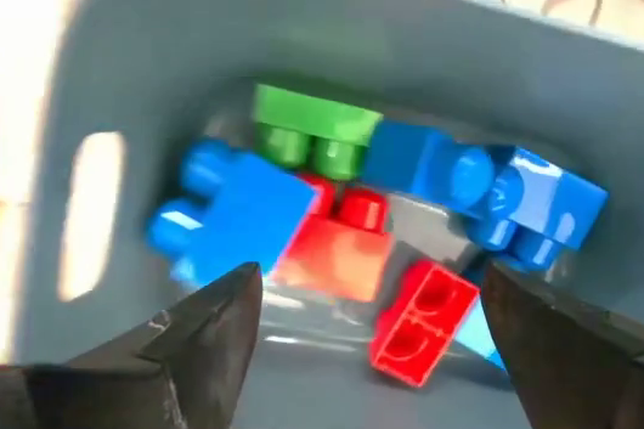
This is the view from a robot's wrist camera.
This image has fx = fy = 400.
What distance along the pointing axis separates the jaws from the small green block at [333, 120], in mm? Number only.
109
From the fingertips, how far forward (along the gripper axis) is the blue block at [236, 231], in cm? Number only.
6.2
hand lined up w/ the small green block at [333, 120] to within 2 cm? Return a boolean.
False
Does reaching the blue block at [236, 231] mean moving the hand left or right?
left
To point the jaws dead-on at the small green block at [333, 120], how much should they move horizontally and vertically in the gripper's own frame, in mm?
left: 16, then up: 29
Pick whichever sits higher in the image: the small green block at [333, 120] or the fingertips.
The small green block at [333, 120]
